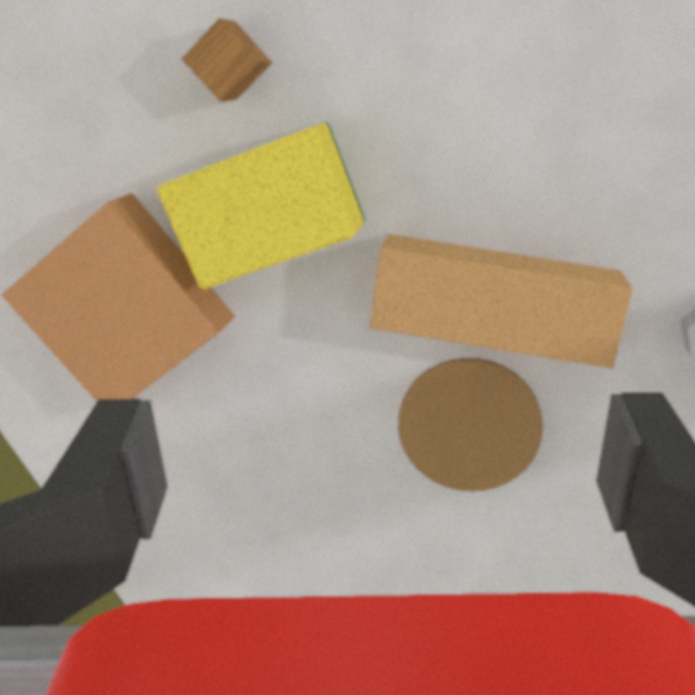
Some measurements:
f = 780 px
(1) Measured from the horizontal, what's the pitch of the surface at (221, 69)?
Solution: about 0 deg
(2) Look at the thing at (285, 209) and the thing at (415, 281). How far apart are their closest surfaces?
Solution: about 15 mm
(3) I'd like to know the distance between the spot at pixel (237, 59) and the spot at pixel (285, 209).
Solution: about 82 mm
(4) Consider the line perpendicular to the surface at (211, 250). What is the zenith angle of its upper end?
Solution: about 0 deg
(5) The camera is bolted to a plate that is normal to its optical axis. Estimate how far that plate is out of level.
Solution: about 22 deg
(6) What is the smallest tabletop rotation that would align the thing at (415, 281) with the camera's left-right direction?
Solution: about 7 deg
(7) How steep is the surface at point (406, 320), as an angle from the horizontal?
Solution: about 0 deg
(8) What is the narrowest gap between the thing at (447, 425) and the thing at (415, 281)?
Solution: about 21 mm
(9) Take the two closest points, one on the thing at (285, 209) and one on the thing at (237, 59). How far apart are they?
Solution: about 29 mm
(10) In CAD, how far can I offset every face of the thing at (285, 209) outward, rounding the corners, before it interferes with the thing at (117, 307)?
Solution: about 12 mm
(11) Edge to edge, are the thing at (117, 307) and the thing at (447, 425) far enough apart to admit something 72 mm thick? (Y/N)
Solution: Y
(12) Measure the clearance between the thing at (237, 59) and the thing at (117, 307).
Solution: about 86 mm
